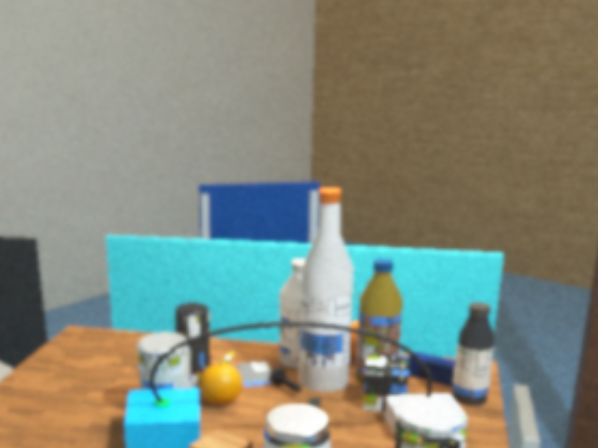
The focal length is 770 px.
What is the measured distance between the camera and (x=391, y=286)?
3.860 ft

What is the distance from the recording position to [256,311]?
1607 mm

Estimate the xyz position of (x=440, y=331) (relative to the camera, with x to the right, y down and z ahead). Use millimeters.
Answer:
(276, 214, 1550)

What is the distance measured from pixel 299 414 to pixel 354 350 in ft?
1.284

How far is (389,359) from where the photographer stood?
1151 mm

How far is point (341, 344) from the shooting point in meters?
1.168

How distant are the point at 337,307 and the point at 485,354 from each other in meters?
0.217

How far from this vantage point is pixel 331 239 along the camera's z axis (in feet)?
3.751

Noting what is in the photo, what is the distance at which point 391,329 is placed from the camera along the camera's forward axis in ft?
3.866

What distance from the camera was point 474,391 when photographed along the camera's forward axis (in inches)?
44.70

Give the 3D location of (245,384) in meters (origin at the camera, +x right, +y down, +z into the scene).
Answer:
(-0.081, 0.252, 1.191)

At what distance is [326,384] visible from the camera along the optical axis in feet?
3.854

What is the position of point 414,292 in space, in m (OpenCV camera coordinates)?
(0.224, 0.137, 1.541)

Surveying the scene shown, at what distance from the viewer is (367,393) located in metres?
1.114
